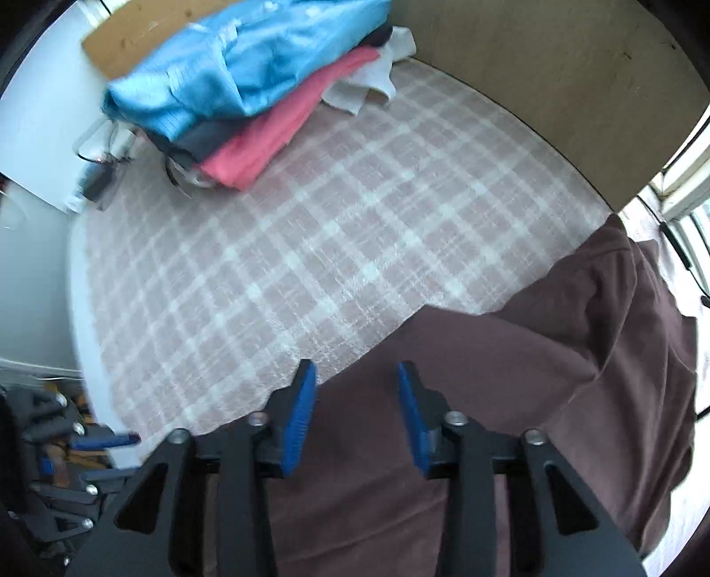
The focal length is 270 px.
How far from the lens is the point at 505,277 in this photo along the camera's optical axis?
0.934 ft

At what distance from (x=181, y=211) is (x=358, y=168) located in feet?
0.983

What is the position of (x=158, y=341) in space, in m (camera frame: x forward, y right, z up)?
(0.326, -0.291, -0.067)

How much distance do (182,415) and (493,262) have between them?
1.473ft

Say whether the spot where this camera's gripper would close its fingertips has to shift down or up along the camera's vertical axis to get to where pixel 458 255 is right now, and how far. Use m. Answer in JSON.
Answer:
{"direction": "up", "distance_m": 0.084}

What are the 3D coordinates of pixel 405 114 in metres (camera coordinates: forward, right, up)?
(0.361, 0.082, 0.290)

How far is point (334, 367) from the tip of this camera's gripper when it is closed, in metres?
0.164

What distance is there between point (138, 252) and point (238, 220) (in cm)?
23.2

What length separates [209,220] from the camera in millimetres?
360

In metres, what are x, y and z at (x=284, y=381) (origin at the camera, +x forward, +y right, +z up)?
(0.290, -0.079, -0.096)

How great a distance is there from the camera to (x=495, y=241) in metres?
0.296

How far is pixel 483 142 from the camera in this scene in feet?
1.084

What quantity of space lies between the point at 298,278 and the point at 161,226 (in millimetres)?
293

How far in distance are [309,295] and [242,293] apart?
0.090 m

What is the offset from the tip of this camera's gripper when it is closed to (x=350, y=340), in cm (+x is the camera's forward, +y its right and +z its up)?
(16.4, -0.5, -1.1)

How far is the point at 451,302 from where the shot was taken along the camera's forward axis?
0.288 m

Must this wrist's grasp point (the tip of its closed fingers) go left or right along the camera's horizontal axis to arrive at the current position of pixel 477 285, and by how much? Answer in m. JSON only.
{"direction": "right", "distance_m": 0.138}

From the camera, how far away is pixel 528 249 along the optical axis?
0.284 metres

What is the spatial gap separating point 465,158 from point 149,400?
58.4cm

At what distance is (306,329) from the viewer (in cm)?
30.2

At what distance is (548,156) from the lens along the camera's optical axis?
0.312 meters

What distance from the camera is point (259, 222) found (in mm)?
343
